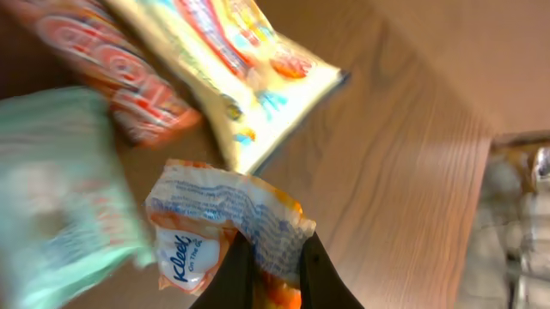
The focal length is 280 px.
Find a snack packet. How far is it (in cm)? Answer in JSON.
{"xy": [73, 25], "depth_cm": 18.4}
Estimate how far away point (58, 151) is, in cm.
16.4
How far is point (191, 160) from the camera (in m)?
0.223
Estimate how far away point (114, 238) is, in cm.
16.6
